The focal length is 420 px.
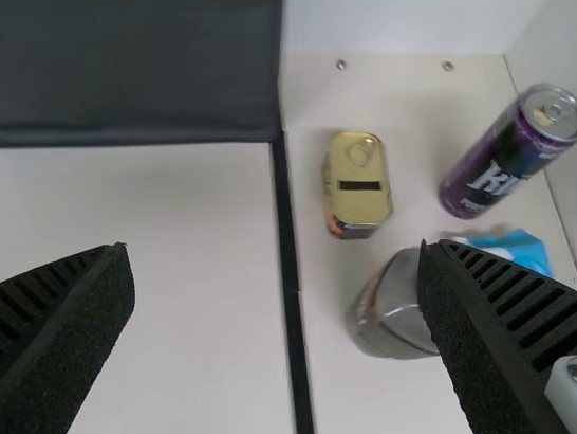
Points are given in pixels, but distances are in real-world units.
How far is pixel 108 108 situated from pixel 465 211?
0.37 m

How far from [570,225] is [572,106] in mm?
190

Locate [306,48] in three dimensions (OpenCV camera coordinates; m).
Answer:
(0.023, -0.208, 0.516)

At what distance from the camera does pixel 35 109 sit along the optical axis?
1.269 feet

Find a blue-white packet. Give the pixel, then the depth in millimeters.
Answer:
(520, 250), 383 millimeters

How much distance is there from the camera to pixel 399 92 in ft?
1.67

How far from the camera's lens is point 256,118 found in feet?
1.42

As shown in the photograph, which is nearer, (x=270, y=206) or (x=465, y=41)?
(x=270, y=206)

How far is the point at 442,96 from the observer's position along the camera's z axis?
51.3cm

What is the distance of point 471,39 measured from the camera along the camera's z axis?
1.726ft

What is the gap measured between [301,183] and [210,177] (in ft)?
0.31

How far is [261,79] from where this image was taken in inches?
14.94

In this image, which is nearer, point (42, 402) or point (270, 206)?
point (42, 402)

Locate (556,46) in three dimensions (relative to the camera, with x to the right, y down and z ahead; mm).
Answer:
(312, -199, 470)

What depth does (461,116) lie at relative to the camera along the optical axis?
504 millimetres

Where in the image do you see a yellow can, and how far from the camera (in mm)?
(359, 185), 396 mm

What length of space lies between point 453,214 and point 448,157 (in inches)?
2.97

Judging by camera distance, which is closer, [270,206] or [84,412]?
[84,412]

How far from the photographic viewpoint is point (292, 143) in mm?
462

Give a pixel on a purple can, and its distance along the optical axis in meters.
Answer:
(506,159), 0.343 meters
